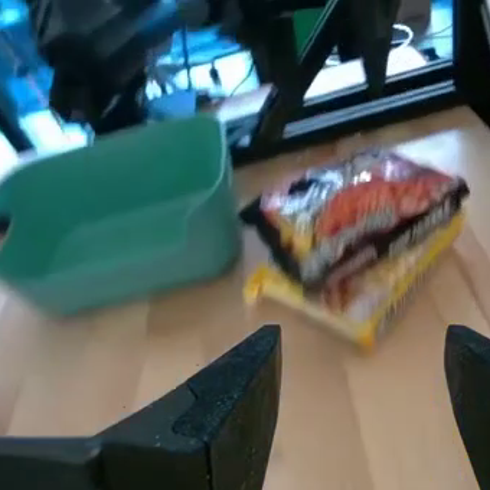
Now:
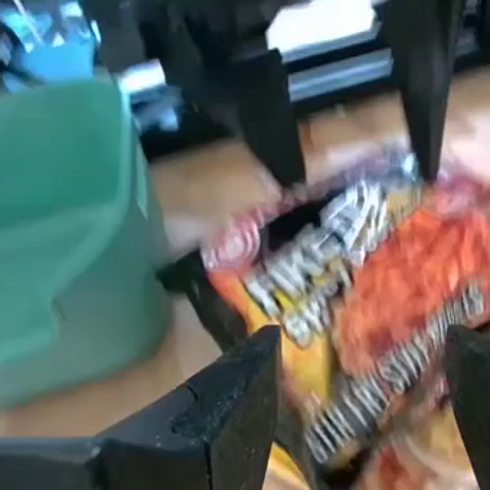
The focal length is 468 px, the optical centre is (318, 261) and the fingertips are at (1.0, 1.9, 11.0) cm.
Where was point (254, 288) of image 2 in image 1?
[285, 216]
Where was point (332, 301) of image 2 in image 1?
[316, 216]
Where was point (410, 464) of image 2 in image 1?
[351, 285]
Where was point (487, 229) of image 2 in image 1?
[399, 181]
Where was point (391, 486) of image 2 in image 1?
[341, 297]
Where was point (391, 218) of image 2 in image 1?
[352, 178]
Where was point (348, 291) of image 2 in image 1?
[323, 211]
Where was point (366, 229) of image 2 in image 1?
[339, 184]
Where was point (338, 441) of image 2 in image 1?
[312, 272]
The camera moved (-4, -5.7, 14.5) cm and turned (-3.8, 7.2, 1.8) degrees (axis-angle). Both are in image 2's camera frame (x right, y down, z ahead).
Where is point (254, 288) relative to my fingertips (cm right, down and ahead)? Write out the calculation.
Match in image 1: (285, 216)
Lens distortion: small
Corrected for the turn = (285, 216) rotated by (3.8, -7.2, -1.8) degrees = (223, 185)
Shift in y = 185 - 288 = -103 px
Pixels from centre = 185 - 261 = -76 px
Depth = (focal length * move down - pixels from centre * move ahead) / shift = (468 * (-5.7) - (-76) * 14.5) / (-103) = (-2667.6 - (-1102)) / (-103) = -1565.6 / (-103) = 15.2 cm
Right of the camera = (x - centre x) * depth / focal length = (254 - 318) * 15.2 / 468 = -2.1 cm
Down from the camera = (y - centre y) * depth / focal length = (288 - 261) * 15.2 / 468 = 0.9 cm
From the fingertips = (right, down, depth) - fingertips = (-2.1, 0.9, 15.2) - (1.0, 1.9, 11.0) = (-3.1, -1.0, 4.2) cm
Between the fingers? no
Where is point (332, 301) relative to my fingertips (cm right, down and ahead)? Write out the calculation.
Match in image 1: (316, 216)
Lens distortion: small
Corrected for the turn = (316, 216) rotated by (3.8, -7.2, -1.8) degrees = (255, 185)
Shift in y = 185 - 301 = -116 px
Pixels from centre = 185 - 261 = -76 px
Depth = (focal length * move down - pixels from centre * move ahead) / shift = (468 * (-5.7) - (-76) * 14.5) / (-116) = (-2667.6 - (-1102)) / (-116) = -1565.6 / (-116) = 13.5 cm
Right of the camera = (x - centre x) * depth / focal length = (332 - 318) * 13.5 / 468 = 0.4 cm
Down from the camera = (y - centre y) * depth / focal length = (301 - 261) * 13.5 / 468 = 1.2 cm
From the fingertips = (right, down, depth) - fingertips = (0.4, 1.2, 13.5) - (1.0, 1.9, 11.0) = (-0.6, -0.7, 2.5) cm
Between the fingers? no
